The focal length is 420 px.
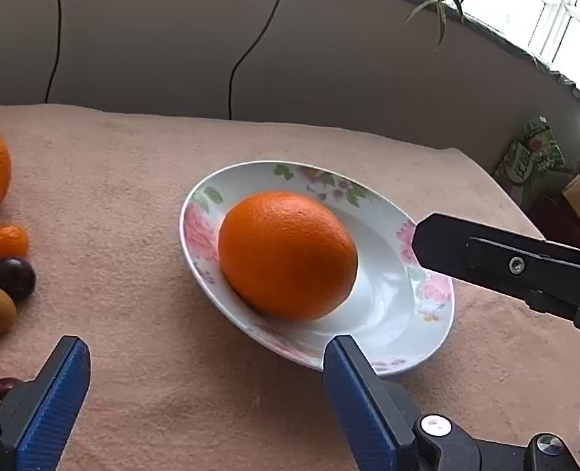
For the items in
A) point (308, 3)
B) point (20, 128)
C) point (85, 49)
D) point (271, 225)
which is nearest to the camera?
point (271, 225)

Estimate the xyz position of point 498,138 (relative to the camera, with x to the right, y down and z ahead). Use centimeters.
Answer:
(47.6, -20.9, 84.8)

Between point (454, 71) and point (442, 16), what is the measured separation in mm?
238

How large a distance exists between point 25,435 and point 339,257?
0.162m

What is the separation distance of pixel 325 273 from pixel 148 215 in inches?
5.21

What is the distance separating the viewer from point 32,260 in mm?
205

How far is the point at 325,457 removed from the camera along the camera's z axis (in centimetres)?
18.1

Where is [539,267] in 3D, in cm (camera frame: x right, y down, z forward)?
(7.2, 0.9, 10.5)

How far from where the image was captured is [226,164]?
0.346 meters

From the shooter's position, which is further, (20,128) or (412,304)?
(20,128)

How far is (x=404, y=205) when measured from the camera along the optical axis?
1.306 feet

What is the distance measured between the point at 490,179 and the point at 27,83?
0.619 m

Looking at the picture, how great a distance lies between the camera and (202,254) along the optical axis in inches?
8.77

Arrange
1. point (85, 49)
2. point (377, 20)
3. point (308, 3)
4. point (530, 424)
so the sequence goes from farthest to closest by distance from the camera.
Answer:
point (377, 20) → point (308, 3) → point (85, 49) → point (530, 424)

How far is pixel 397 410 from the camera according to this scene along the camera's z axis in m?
0.086

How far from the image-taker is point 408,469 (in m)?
0.072

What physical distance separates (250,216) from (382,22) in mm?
485

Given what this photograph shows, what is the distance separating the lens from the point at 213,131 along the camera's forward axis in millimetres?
381

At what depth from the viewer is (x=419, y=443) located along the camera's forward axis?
7.6 cm

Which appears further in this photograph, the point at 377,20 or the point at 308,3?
the point at 377,20

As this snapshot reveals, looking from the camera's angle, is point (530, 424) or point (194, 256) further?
point (530, 424)

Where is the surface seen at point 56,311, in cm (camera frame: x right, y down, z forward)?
(-11.9, 4.0, 19.1)

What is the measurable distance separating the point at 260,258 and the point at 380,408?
122 millimetres
